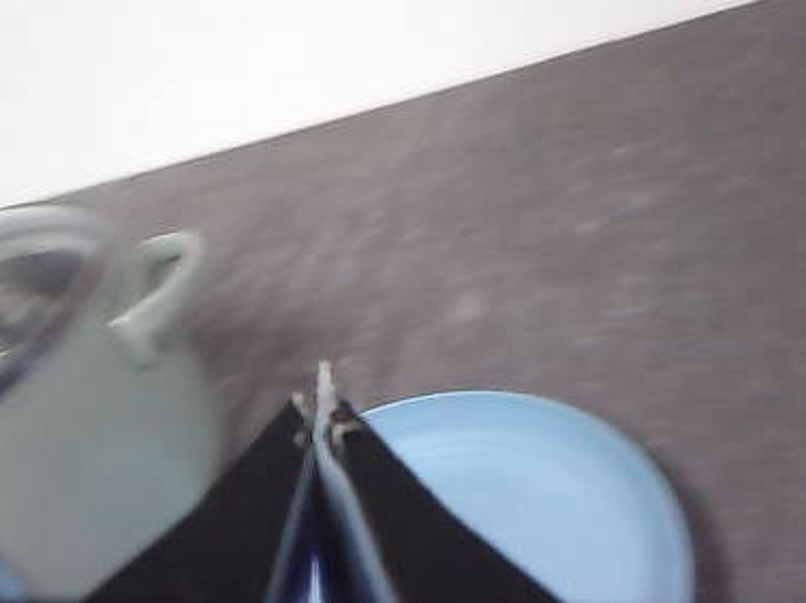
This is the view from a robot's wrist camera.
The approach-axis offset between the TCP and the light-blue plate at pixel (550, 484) is 20.7 cm.
In this camera frame, the fingers aim at the light-blue plate once they move down.
In the left-right direction, the light-blue plate is displaced from the claw by 9.3 cm right.
